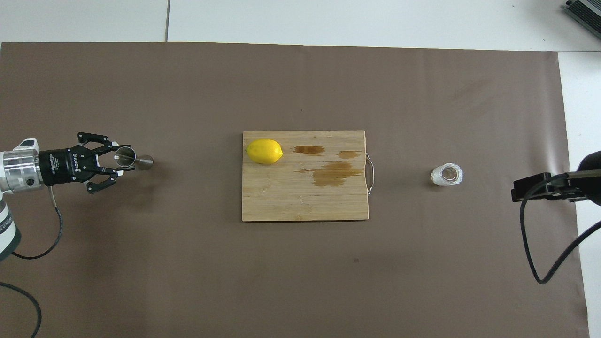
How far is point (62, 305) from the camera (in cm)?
81.8
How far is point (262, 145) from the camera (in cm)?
81.3
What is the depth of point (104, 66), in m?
0.92
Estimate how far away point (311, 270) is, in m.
0.85
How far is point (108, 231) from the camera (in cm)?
84.8
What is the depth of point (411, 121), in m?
0.90
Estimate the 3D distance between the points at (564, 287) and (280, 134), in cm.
85.5
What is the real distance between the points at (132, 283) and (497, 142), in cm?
104.7
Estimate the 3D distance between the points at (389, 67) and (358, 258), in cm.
54.5
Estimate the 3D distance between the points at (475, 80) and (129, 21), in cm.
102.0
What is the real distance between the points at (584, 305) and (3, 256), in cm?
134.3
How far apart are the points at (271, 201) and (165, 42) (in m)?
0.55
